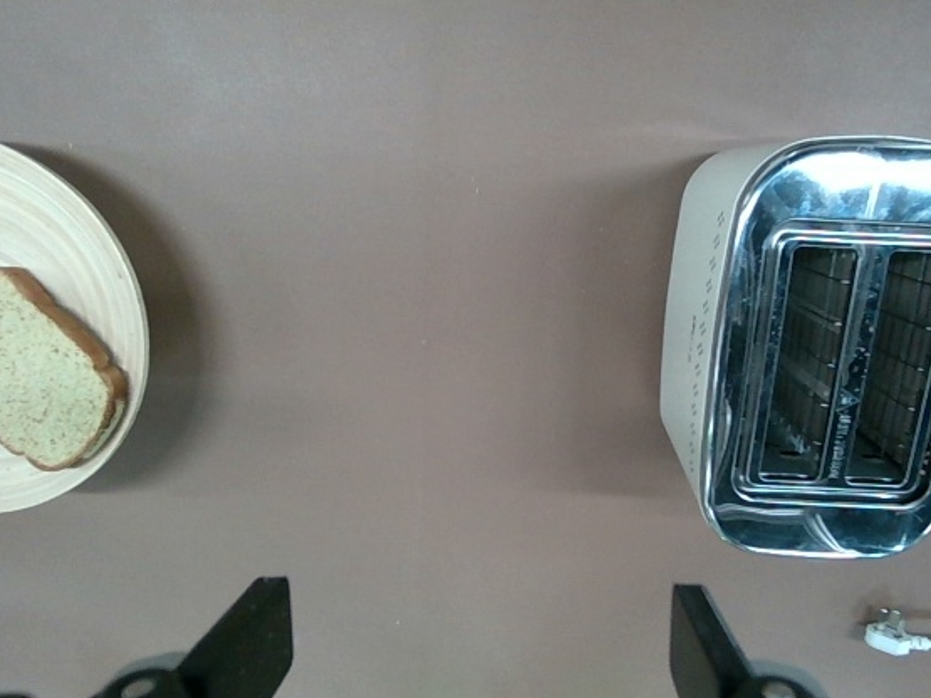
Before grasping the toaster at (839,260), what lateral and vertical alignment move is needed? In millimetres, please. A rough figure will do.
right: 186 millimetres; up: 92 millimetres
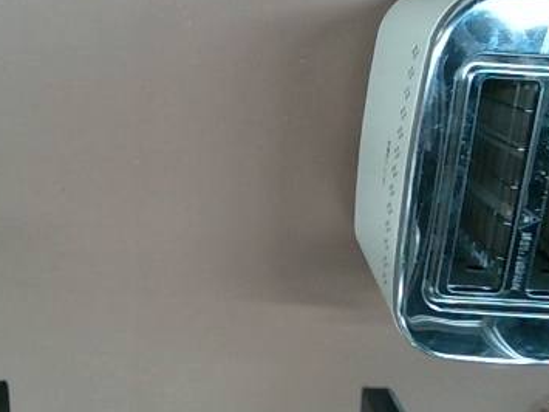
Before grasping the toaster at (520,107), what lateral and vertical alignment move is needed? In millimetres, please. A rough figure will do.
right: 195 millimetres; up: 81 millimetres
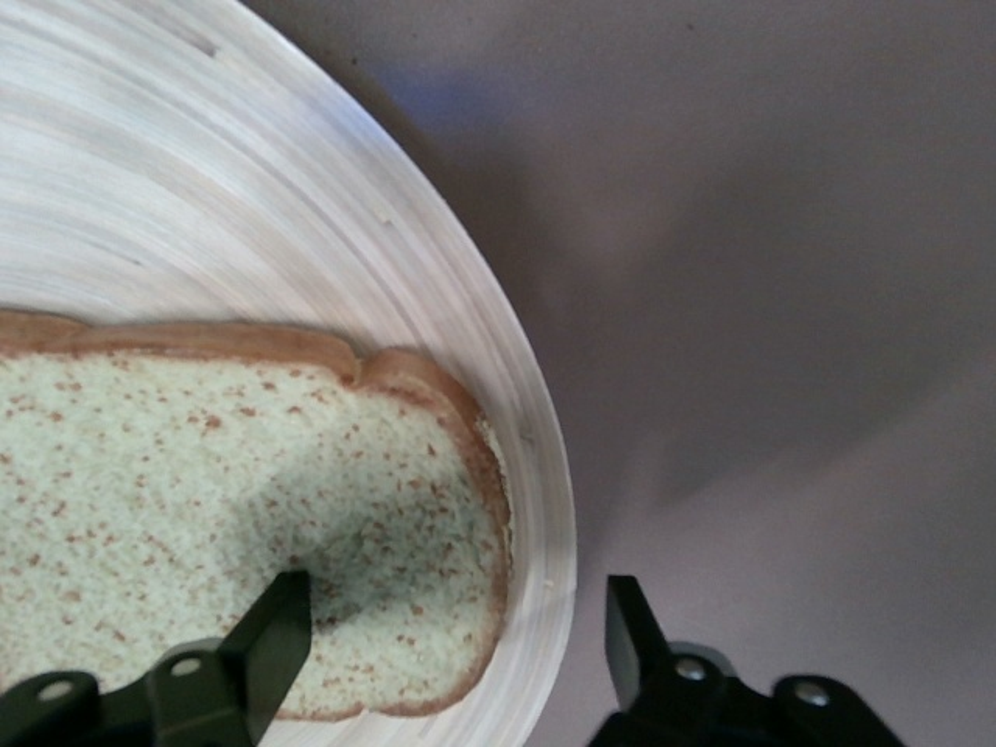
Before grasping the bread slice, what lateral and vertical alignment move is needed? In millimetres, please. A rough figure will do.
left: 63 millimetres; up: 42 millimetres
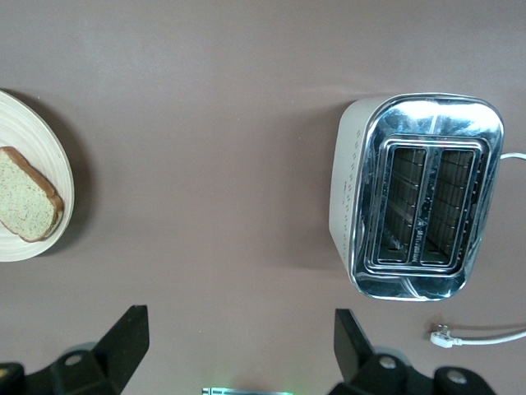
Before grasping the toaster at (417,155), what lateral and vertical alignment move is needed? In millimetres, please. A rough figure will do.
right: 187 millimetres; up: 85 millimetres
